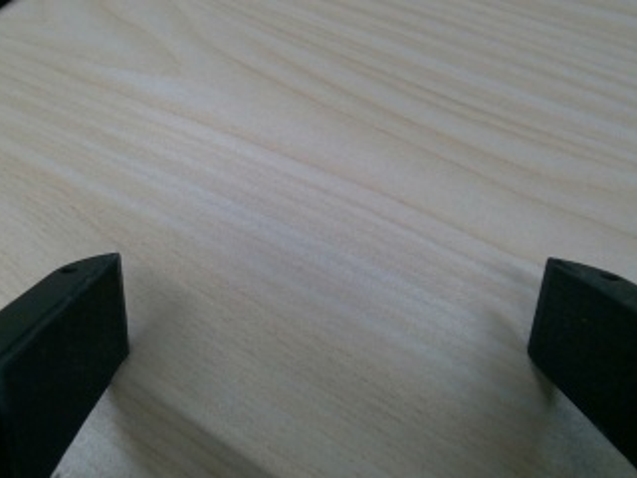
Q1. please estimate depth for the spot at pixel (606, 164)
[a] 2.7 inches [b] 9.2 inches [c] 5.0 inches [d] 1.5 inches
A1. [c]

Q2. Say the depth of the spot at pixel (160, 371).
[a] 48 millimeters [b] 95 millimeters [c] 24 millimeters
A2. [b]

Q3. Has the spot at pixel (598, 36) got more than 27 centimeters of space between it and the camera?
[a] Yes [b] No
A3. [b]

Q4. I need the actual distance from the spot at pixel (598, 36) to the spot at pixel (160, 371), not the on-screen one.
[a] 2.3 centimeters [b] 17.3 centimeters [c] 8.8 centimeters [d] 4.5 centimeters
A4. [b]

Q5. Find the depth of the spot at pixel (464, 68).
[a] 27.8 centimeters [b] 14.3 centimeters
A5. [b]

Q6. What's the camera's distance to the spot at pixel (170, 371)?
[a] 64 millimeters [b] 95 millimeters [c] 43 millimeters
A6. [b]

